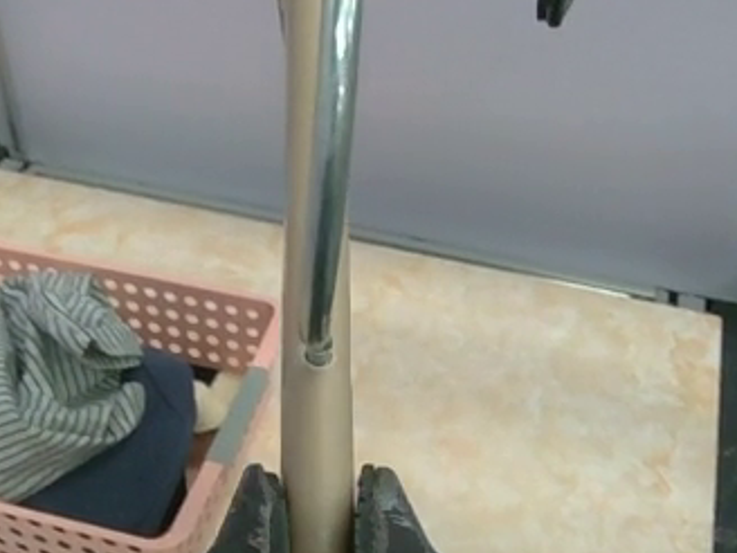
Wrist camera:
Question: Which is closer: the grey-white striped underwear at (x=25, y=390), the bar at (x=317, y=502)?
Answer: bar

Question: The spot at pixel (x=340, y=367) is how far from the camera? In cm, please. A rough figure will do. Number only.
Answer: 14

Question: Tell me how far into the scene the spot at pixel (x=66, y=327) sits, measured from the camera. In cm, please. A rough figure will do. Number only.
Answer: 54

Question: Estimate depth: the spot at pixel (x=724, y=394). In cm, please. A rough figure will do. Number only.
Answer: 72

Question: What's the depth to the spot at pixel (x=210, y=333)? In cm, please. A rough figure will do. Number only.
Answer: 68

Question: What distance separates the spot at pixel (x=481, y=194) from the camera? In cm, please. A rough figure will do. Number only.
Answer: 87

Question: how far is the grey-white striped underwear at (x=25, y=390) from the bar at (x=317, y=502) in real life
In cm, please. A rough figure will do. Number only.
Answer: 46

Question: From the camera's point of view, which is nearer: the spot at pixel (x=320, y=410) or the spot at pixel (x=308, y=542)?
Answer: spot at pixel (x=308, y=542)

